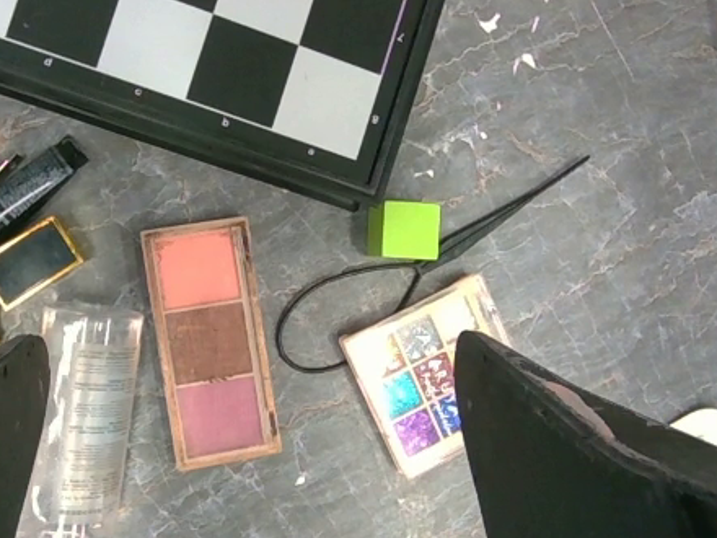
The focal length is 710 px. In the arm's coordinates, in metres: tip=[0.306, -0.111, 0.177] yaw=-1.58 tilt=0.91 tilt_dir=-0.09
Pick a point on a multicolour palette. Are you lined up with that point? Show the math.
Multicolour palette: pixel (209, 331)
Where the gripper would land if lowered vertically: (211, 311)
Error right in the picture ≈ -0.001 m
Error up in the picture ≈ -0.009 m
Picture right, in the arm's axes = (cos(yaw), sin(yaw)) = (cos(-1.58), sin(-1.58)) = (-0.009, -1.000)
Picture up, in the arm's axes = (-sin(yaw), cos(yaw)) = (1.000, -0.009)
Move = error right * picture right + error up * picture up = -0.001 * (-0.009, -1.000) + (-0.009) * (1.000, -0.009) = (-0.009, 0.001) m
Target = tip + move = (0.306, -0.111) + (-0.009, 0.001) = (0.297, -0.110) m
Distance to move = sqrt((-0.009)^2 + 0.001^2) = 0.009 m
Lined up (within 0.02 m)? 0.009 < 0.02, so yes
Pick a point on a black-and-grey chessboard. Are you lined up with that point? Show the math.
Black-and-grey chessboard: pixel (196, 4)
Where the gripper would land if lowered vertically: (211, 311)
Error right in the picture ≈ -0.007 m
Error up in the picture ≈ 0.121 m
Picture right, in the arm's axes = (cos(yaw), sin(yaw)) = (cos(-1.58), sin(-1.58)) = (-0.009, -1.000)
Picture up, in the arm's axes = (-sin(yaw), cos(yaw)) = (1.000, -0.009)
Move = error right * picture right + error up * picture up = -0.007 * (-0.009, -1.000) + 0.121 * (1.000, -0.009) = (0.121, 0.006) m
Target = tip + move = (0.306, -0.111) + (0.121, 0.006) = (0.427, -0.105) m
Distance to move = sqrt(0.121^2 + 0.006^2) = 0.121 m
Lined up (within 0.02 m)? 0.121 >= 0.02, so no
